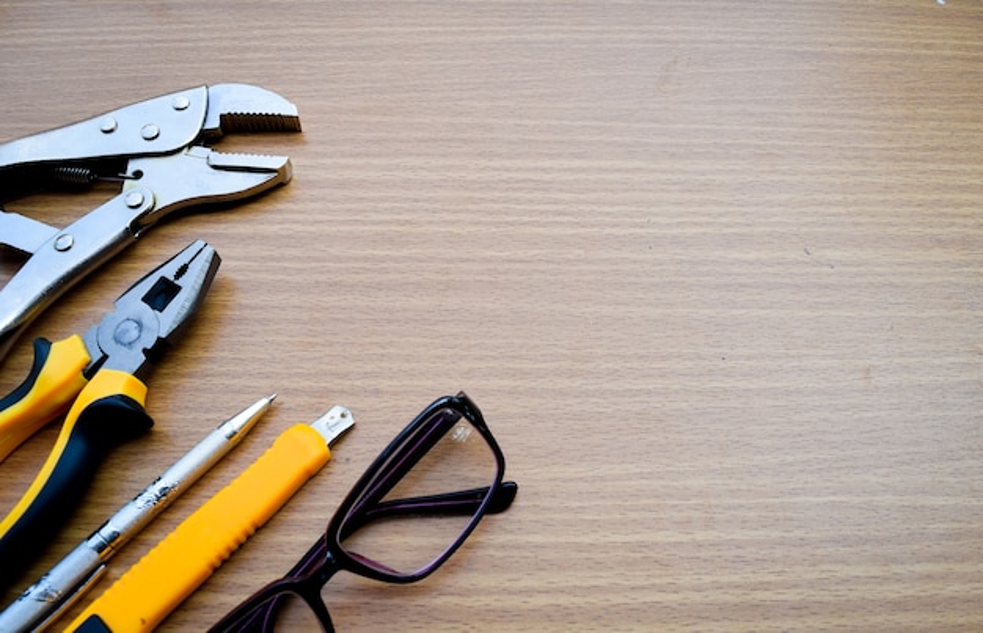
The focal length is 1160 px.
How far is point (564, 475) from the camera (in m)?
0.338
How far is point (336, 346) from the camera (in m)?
0.356
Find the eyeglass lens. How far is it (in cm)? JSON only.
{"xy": [421, 495], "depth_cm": 33.8}
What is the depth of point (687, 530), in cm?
33.2
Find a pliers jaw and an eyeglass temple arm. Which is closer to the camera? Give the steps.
Pliers jaw: pixel (197, 181), depth ≈ 37.5 cm
Eyeglass temple arm: pixel (435, 504), depth ≈ 33.3 cm
Depths: 33.3 < 37.5
Closer to the camera: eyeglass temple arm
